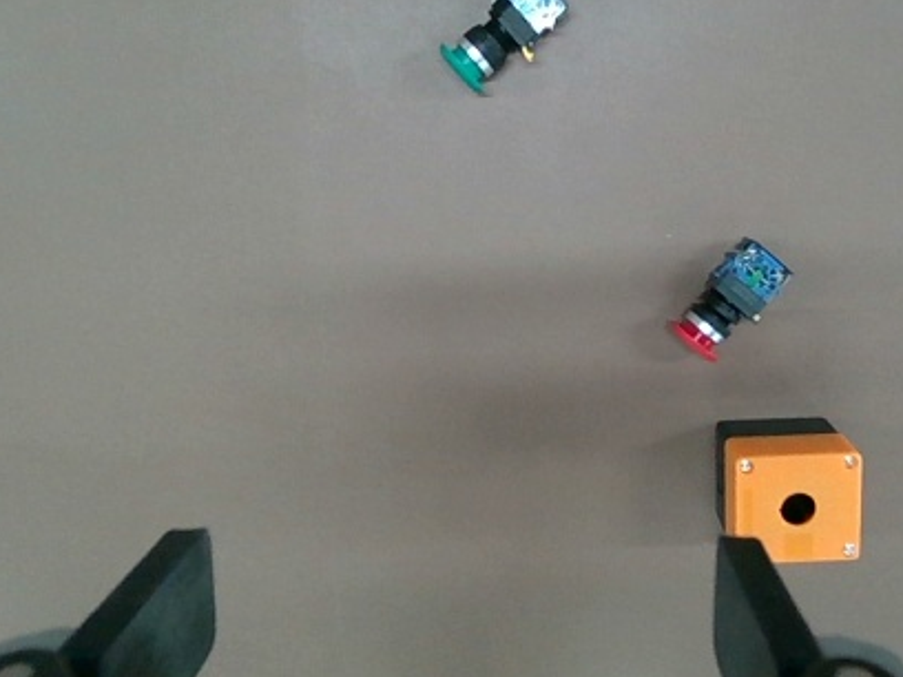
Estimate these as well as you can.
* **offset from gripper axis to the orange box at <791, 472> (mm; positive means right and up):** [175, -121]
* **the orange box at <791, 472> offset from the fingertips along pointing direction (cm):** 34
